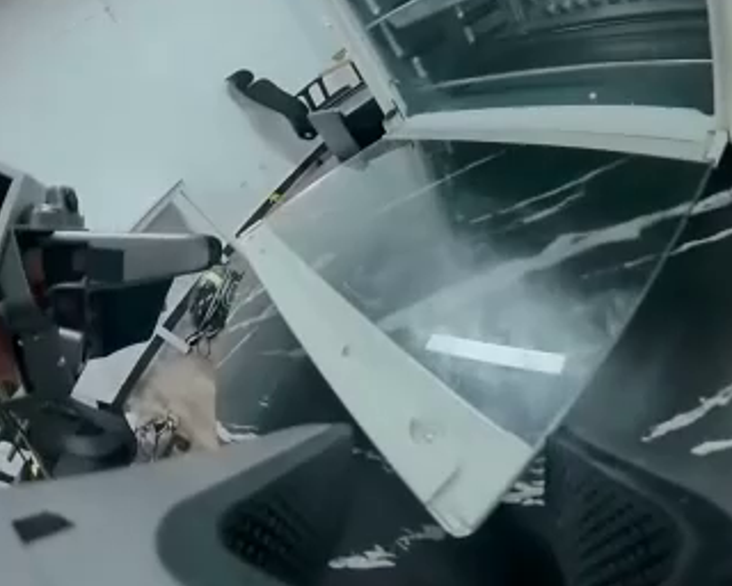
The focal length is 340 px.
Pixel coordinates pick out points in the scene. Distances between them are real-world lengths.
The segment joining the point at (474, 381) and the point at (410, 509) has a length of 64 mm.
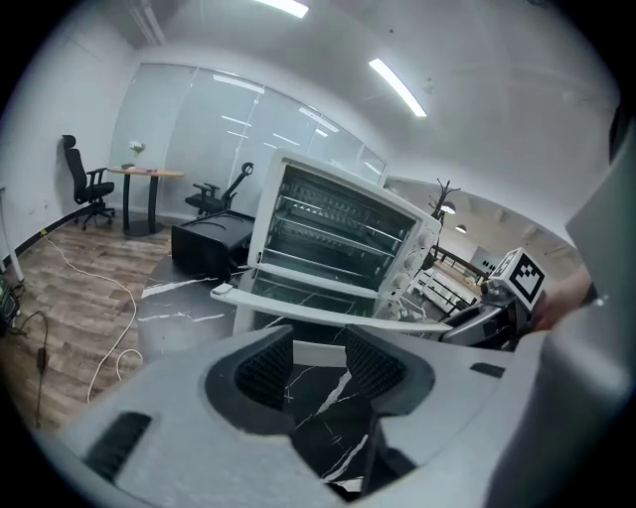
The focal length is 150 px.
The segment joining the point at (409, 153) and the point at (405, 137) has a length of 658 mm.
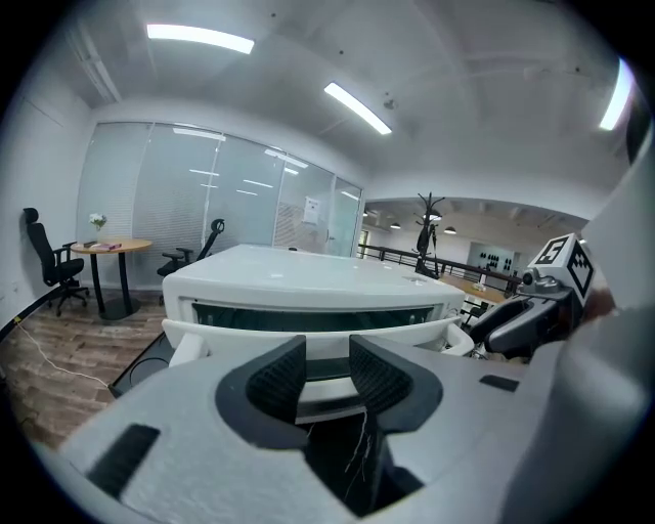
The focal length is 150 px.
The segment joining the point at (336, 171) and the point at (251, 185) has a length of 1794 mm.
